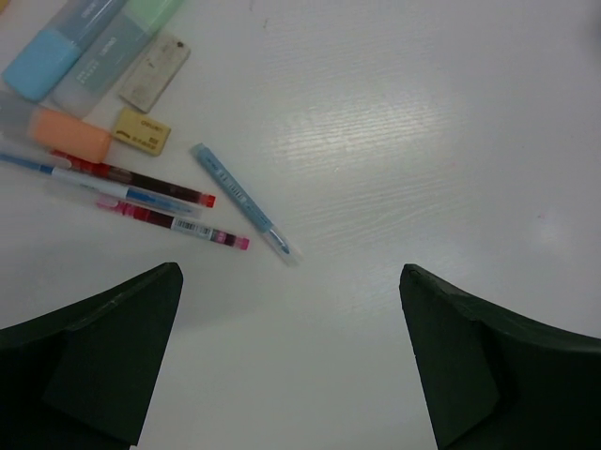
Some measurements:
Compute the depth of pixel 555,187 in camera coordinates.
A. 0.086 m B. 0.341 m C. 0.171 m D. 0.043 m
B
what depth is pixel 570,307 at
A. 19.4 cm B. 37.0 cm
B
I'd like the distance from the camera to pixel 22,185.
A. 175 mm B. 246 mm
B
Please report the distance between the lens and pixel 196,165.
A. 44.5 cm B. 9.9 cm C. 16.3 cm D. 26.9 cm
D
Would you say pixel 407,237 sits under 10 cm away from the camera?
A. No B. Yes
A
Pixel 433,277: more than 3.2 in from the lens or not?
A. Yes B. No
A
